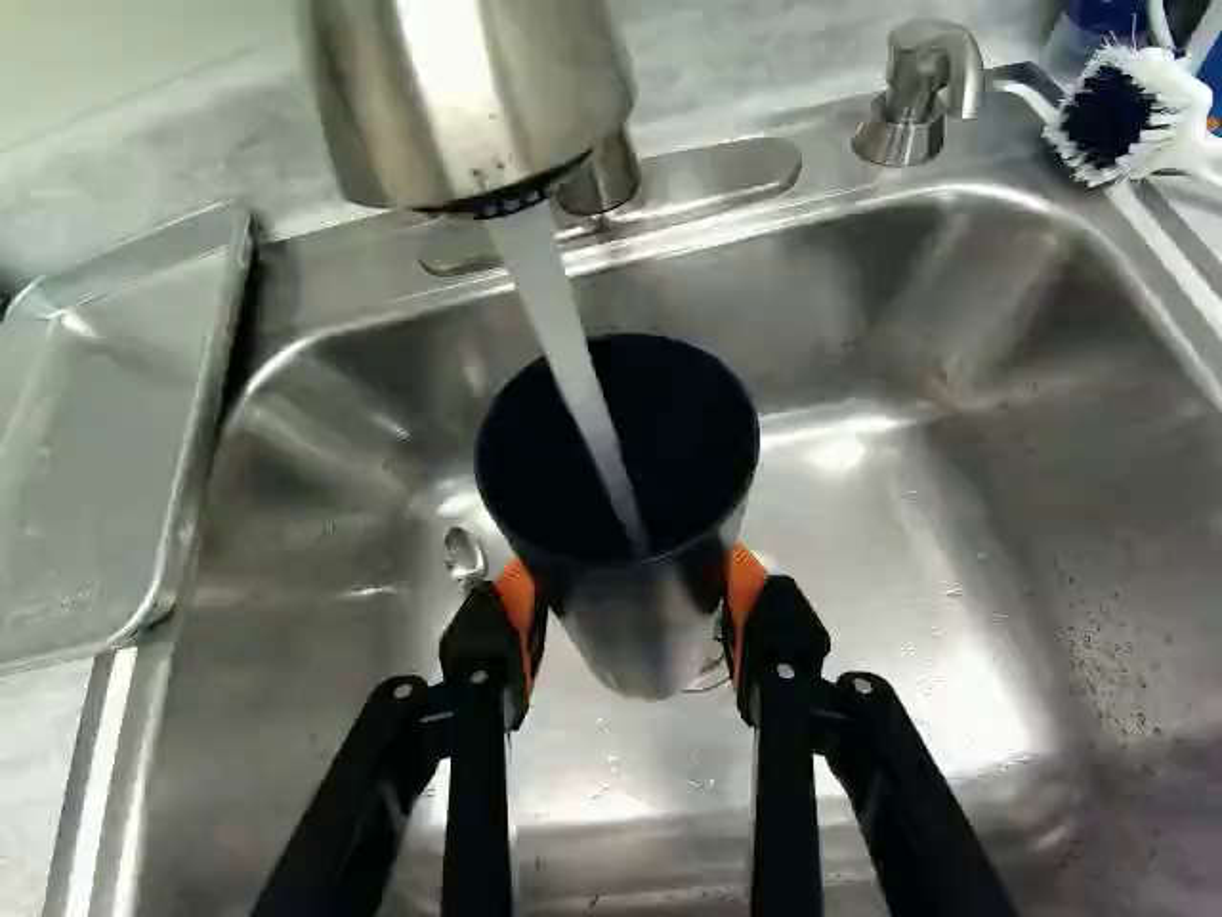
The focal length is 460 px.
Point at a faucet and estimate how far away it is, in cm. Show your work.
Location: (482, 109)
Endpoints: (319, 108), (631, 108)
Size in pixels = 631 − 319 = 312 px
Physical size ≈ 4.6 cm
Depth = focal length × physical size / size in pixels = 460 × 4.6 / 312 = 6.8 cm
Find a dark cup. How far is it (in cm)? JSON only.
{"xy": [694, 405], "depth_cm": 13.0}
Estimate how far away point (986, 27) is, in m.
0.303
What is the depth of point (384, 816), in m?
0.101
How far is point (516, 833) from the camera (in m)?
0.358
